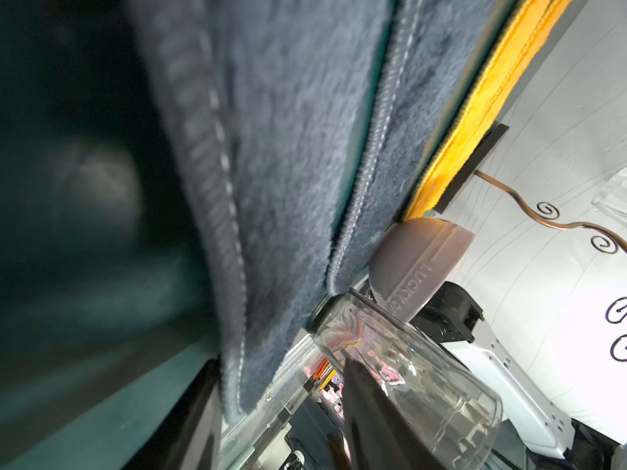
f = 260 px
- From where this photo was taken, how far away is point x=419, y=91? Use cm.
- 9.9 centimeters
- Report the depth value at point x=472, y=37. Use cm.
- 10.6 centimeters
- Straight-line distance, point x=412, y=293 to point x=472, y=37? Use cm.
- 18.0 centimeters
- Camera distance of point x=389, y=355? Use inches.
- 8.6 inches
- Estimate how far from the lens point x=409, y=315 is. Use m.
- 0.247 meters
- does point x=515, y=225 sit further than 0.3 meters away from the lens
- yes
